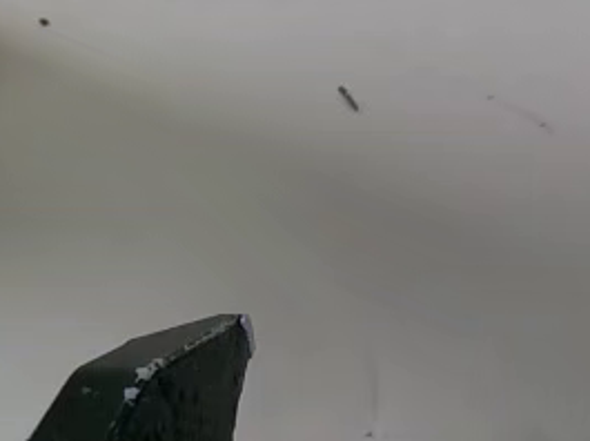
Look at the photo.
Give the depth of the surface at (439, 136) relative to the camera.

16.9 centimeters

Give the depth of the surface at (72, 393) relative to the camera.

7.7 centimeters

Give the depth of the surface at (544, 70) relative to the camera.

18.3 centimeters

Give the depth of the surface at (364, 108) relative to the camera.

17.2 centimeters

Give the depth of the surface at (372, 406) relative to the camera.

13.3 centimeters

Give the depth of the surface at (254, 152) relative to the camera.

16.3 centimeters

